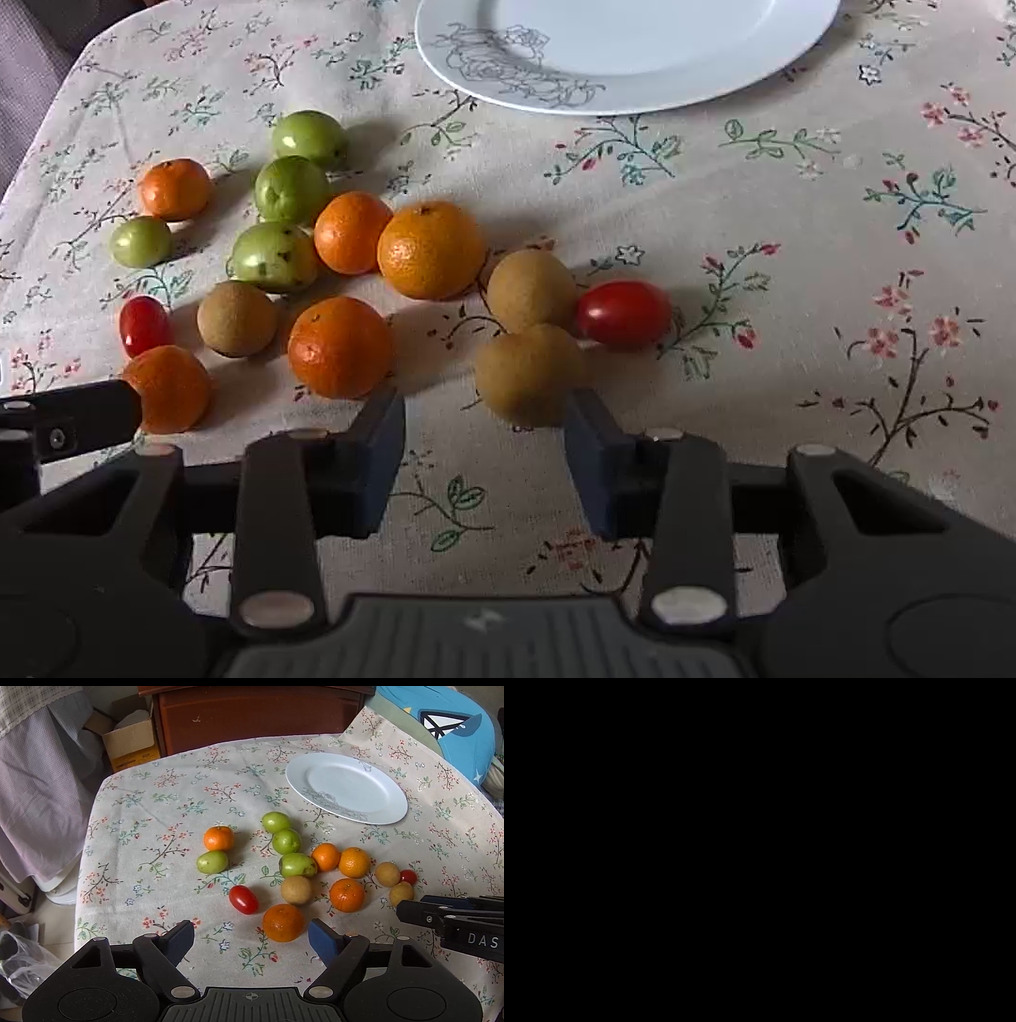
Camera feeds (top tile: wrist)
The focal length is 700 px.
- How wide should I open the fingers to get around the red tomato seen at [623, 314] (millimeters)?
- Around 27 millimeters, I'd say.
